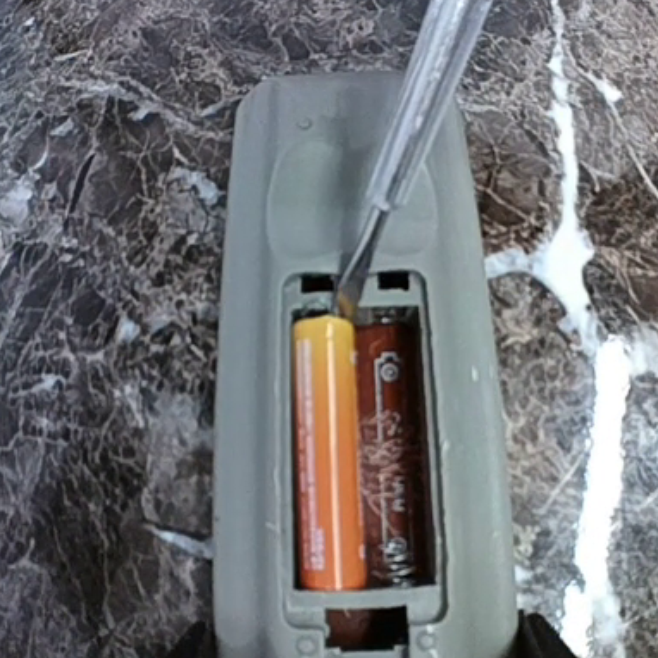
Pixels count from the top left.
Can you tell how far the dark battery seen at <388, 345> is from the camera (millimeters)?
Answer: 100mm
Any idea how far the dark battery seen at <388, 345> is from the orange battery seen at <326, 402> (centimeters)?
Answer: 1.6cm
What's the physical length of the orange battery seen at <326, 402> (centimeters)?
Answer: 4.2cm
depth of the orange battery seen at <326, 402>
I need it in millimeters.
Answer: 91mm
